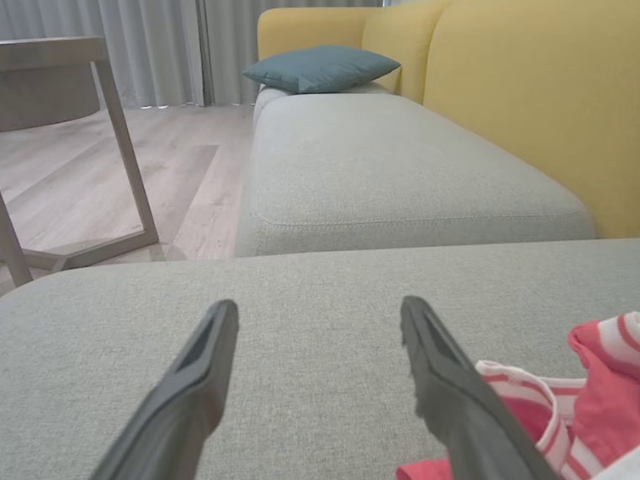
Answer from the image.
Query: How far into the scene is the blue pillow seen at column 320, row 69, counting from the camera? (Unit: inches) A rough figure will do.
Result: 63in
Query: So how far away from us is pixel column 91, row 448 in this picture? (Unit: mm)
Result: 219mm
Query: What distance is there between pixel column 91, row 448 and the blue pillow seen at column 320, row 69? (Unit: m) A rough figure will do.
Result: 1.59m
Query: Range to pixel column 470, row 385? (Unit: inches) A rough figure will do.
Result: 3in
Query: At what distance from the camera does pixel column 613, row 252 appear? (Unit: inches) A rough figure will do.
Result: 17in
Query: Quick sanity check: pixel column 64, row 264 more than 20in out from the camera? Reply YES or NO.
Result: YES
